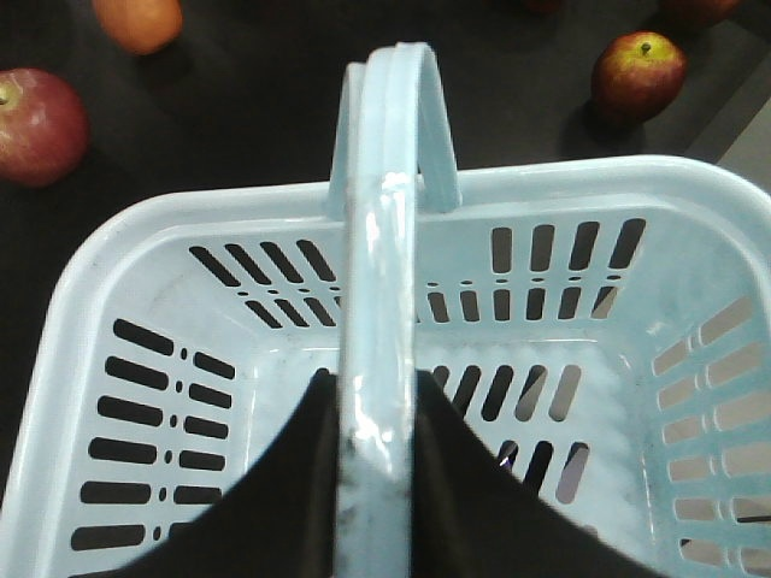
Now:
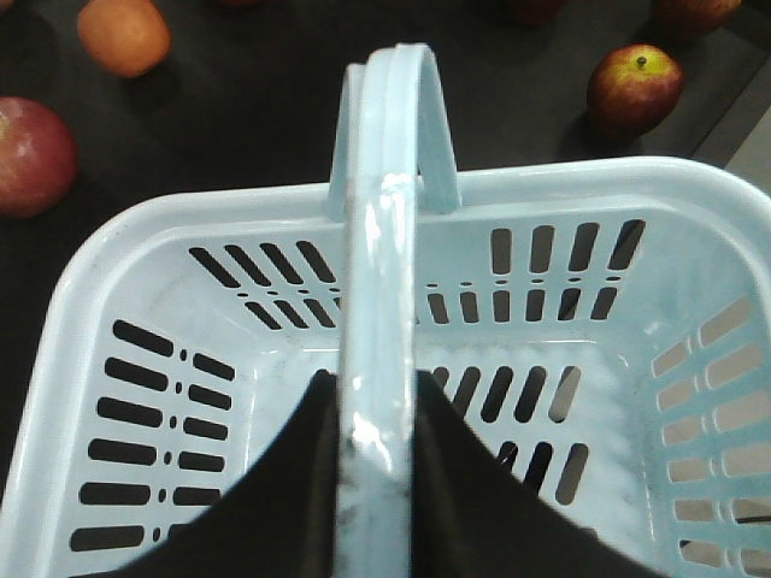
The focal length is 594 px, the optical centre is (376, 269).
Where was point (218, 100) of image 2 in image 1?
[228, 78]
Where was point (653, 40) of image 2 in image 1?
[658, 28]
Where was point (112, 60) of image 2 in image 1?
[126, 36]
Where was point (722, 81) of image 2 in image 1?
[726, 72]
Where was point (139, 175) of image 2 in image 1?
[149, 149]
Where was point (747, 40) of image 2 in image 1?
[752, 32]
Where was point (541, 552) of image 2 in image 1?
on the gripper
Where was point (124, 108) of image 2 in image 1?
[136, 84]
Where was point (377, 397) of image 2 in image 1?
moved
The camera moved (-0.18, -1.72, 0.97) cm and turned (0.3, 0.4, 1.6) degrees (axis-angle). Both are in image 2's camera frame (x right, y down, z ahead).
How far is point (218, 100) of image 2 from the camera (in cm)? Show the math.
In image 1: (228, 78)
Lens distortion: small
Corrected for the turn = (228, 78) rotated by (-0.3, -0.4, -1.6) degrees = (219, 85)
Disparity in y = 85 - 100 = -15 px
Pixels from centre = 85 - 269 = -184 px
Depth = (focal length * move down - pixels from centre * move ahead) / disparity = (594 * (-1.72) - (-184) * 0.97) / (-15) = (-1021.68 - (-178.48)) / (-15) = -843.2 / (-15) = 56.2 cm
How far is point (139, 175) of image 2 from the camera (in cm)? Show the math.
In image 1: (149, 149)
Lens distortion: small
Corrected for the turn = (149, 149) rotated by (-0.3, -0.4, -1.6) degrees = (141, 158)
Disparity in y = 158 - 175 = -17 px
Pixels from centre = 158 - 269 = -111 px
Depth = (focal length * move down - pixels from centre * move ahead) / disparity = (594 * (-1.72) - (-111) * 0.97) / (-17) = (-1021.68 - (-107.67)) / (-17) = -914.01 / (-17) = 53.8 cm
